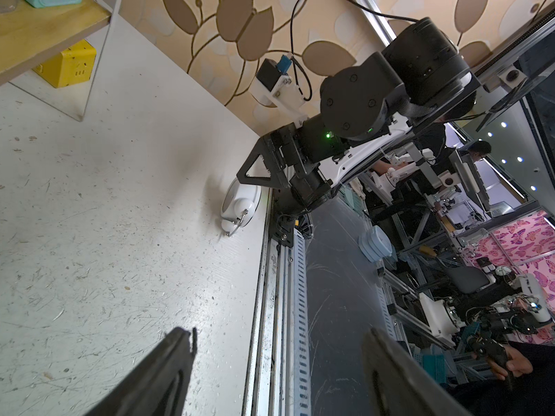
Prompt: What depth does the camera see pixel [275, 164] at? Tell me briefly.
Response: I'd estimate 29.5 cm.

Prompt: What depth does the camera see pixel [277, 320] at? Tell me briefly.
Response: I'd estimate 41.7 cm.

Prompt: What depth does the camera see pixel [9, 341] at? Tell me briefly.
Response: I'd estimate 20.6 cm.

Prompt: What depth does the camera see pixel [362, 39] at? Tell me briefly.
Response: I'd estimate 61.6 cm.

